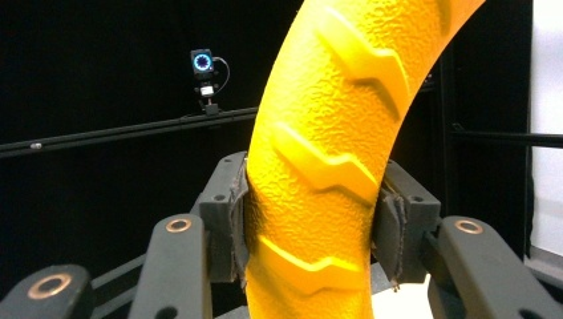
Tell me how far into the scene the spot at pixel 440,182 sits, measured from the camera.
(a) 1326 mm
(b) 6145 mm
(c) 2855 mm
a
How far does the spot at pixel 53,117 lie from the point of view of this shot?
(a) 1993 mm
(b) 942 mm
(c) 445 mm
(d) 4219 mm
b
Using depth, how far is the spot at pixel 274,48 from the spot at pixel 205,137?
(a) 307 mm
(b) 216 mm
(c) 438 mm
c
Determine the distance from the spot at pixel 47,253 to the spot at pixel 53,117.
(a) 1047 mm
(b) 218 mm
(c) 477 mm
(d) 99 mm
c
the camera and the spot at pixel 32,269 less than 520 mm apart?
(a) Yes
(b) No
b
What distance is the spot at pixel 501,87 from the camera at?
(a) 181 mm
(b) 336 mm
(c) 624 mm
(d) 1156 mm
d
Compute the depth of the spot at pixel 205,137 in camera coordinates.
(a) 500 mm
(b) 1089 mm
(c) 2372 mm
b
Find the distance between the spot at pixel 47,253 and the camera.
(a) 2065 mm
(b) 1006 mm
b
